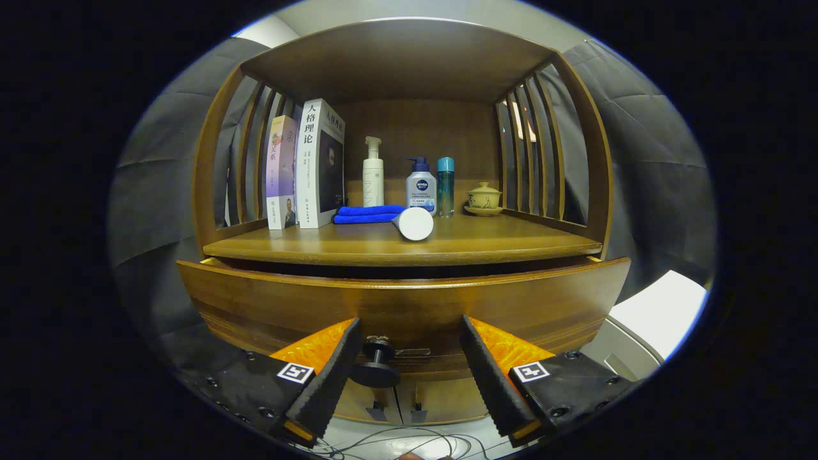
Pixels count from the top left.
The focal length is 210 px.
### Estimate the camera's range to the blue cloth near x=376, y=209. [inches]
14.4 in

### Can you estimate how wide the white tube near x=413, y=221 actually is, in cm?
4.0 cm

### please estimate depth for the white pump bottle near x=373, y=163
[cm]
39.9 cm

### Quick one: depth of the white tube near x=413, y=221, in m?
0.229 m

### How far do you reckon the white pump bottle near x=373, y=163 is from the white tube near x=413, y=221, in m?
0.244 m

